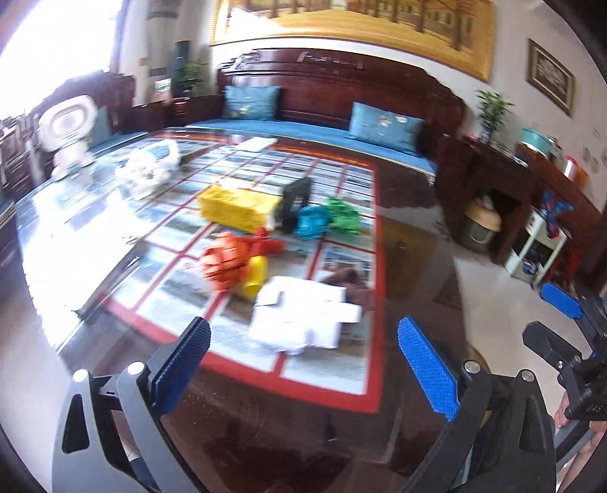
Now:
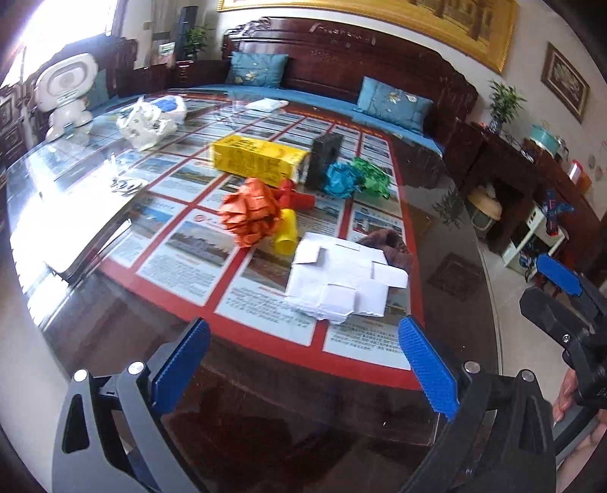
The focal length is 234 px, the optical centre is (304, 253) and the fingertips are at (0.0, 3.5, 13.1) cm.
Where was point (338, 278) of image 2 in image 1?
[294, 316]
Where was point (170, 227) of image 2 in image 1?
[164, 274]
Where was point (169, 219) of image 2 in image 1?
[162, 266]
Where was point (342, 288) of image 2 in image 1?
[297, 325]
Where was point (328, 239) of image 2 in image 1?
[290, 282]
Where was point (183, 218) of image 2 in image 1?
[174, 265]
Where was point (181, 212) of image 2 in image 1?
[173, 260]
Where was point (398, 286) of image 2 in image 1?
[351, 321]
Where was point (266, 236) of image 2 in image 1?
[239, 282]
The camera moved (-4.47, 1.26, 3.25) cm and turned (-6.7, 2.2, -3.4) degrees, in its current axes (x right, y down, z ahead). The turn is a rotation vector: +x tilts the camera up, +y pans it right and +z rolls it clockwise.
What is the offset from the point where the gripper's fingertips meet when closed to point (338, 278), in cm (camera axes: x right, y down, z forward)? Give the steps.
Same point in image 1: (294, 316)
Lens distortion: small
Without the rotation = (294, 316) rotated by (6.7, -2.2, 3.4) degrees = (282, 287)
Shift in x = 282 − 338 = -56 px
Pixels from centre = 282 − 304 = -22 px
Depth = (focal length × move right − pixels from centre × move ahead) / shift = (234 × (-4.47) − (-22) × 3.25) / (-56) = (-1045.98 − (-71.5)) / (-56) = -974.48 / (-56) = 17.4 cm
Right of the camera = (x − centre x) × depth / focal length = (338 − 304) × 17.4 / 234 = 2.5 cm
Down from the camera = (y − centre y) × depth / focal length = (278 − 253) × 17.4 / 234 = 1.9 cm
From the fingertips = (right, down, depth) − fingertips = (2.5, 1.9, 17.4) − (0.0, 3.5, 13.1) = (2.5, -1.6, 4.3) cm
Would closing now pinch that exact spot? no
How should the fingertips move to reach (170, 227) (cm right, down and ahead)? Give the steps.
Same point in image 1: (164, 274)
Lens distortion: too large to triangulate
Depth by eye ≈ 20.7 cm
Right of the camera ≈ -13.5 cm
Down from the camera ≈ -2.6 cm
From the fingertips = (right, down, depth) − fingertips = (-13.5, -2.6, 20.7) − (0.0, 3.5, 13.1) = (-13.5, -6.1, 7.6) cm
Would closing now pinch that exact spot? no
